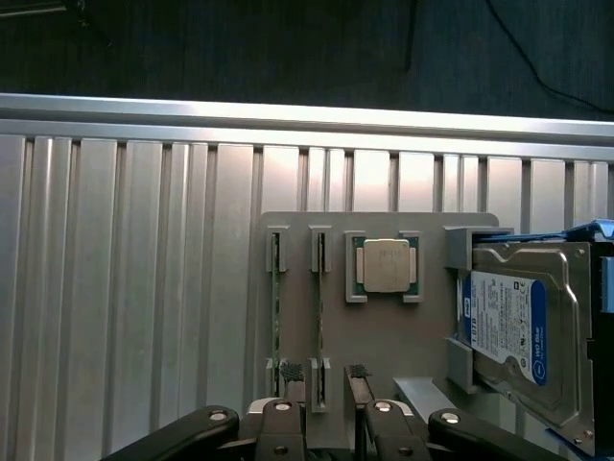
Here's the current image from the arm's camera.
Question: Taking the camera as the origin, where is the hard drive? Express it as x, y, z in inches along x right, y down, z forward.
Answer: 5.1, 2.0, 8.4

Question: What translation vector, in inches, points from the camera to the square silver processor? Axes: x right, y down, z forward.
Answer: 2.6, 0.7, 12.1

